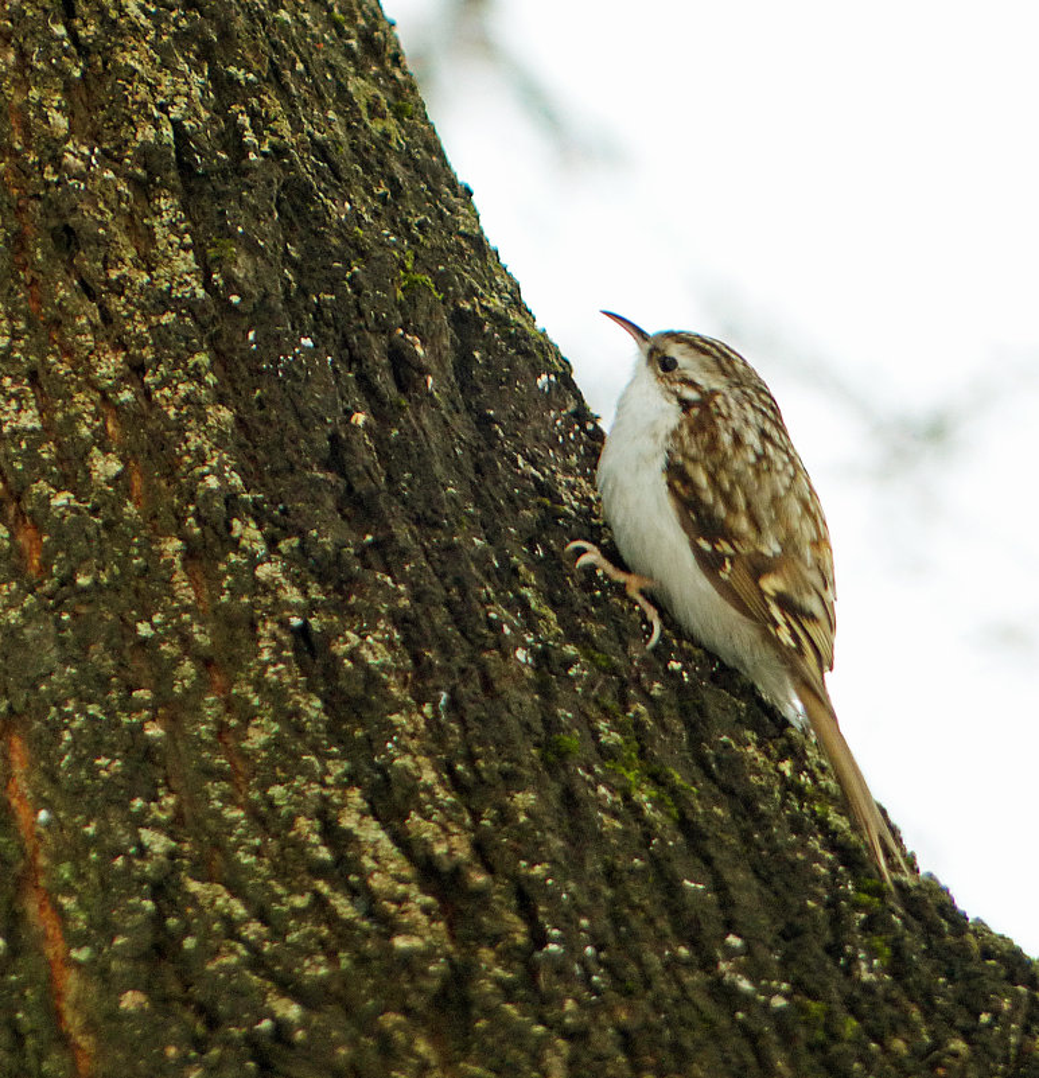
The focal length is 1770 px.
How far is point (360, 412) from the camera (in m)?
0.264
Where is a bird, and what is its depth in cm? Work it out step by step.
Position in the image: (728, 537)
Endpoints: (619, 315), (890, 888)
Apparent size = √((890 − 619)² + (888 − 315)²) = 634 px
Physical size ≈ 12.2 cm
Distance from the camera = focal length × physical size ÷ apparent size = 1770 × 12.2 ÷ 634 = 34.1 cm
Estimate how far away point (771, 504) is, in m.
0.353
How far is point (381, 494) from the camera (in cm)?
25.8
